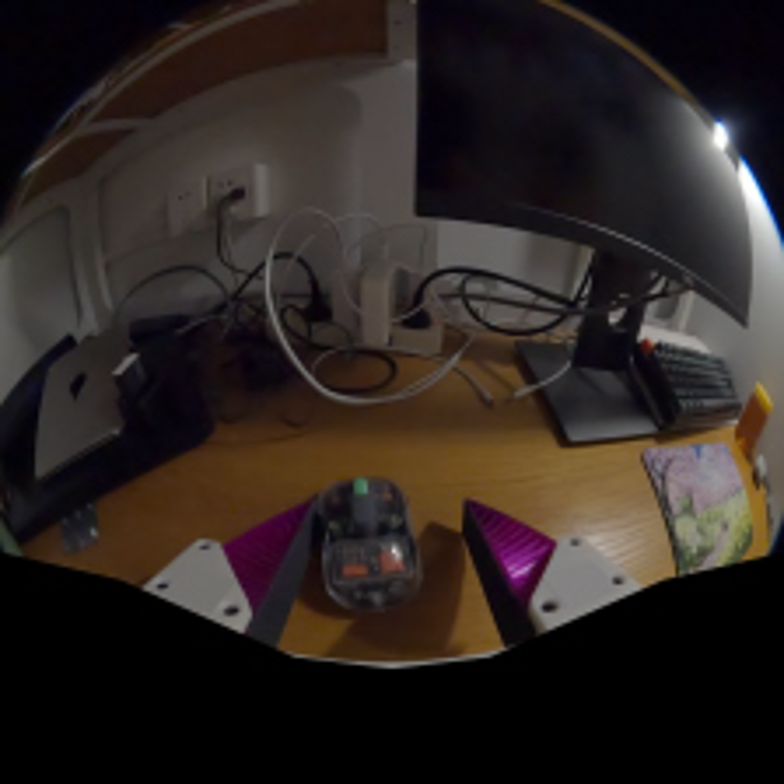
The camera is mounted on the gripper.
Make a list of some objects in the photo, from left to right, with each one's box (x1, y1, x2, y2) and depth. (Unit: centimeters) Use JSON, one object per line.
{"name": "white wall socket", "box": [168, 178, 206, 238], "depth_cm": 31.3}
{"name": "white wall socket", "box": [210, 164, 270, 220], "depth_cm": 31.4}
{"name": "white cable", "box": [312, 346, 494, 406], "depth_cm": 34.0}

